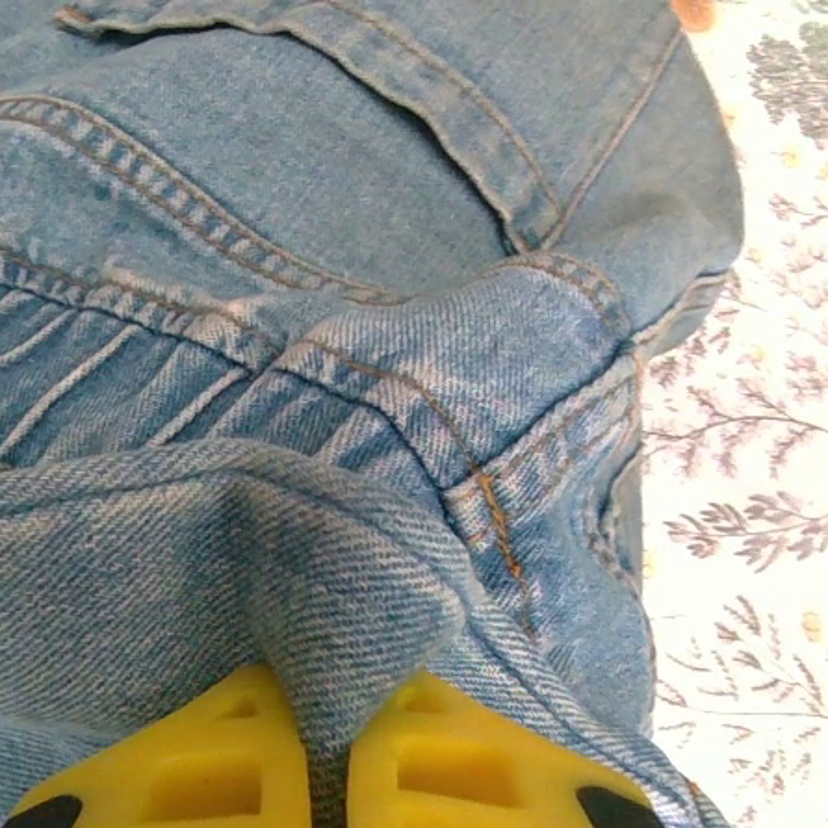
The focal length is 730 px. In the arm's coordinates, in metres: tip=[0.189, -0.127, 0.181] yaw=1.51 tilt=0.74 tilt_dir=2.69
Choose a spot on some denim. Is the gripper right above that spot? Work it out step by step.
Denim: pixel (216, 342)
Spot straight below the gripper: (165, 650)
Gap right in the image ≈ -0.011 m (measured in the arm's xy plane; from this camera angle, the point appears right of the landing spot)
Gap up in the image ≈ 0.059 m
Image right, in the arm's axes = (cos(yaw), sin(yaw)) = (cos(1.51), sin(1.51)) = (0.061, 0.998)
Image up, in the arm's axes = (-sin(yaw), cos(yaw)) = (-0.998, 0.061)
Move = gap right × image right + gap up × image up = -0.011 × (0.061, 0.998) + 0.059 × (-0.998, 0.061) = (-0.060, -0.007) m
New position = tip + move = (0.189, -0.127) + (-0.060, -0.007) = (0.129, -0.134) m
Distance to move = √((-0.060)² + (-0.007)²) = 0.060 m
Lined up (within 0.02 m)? 0.060 ≥ 0.02, so no
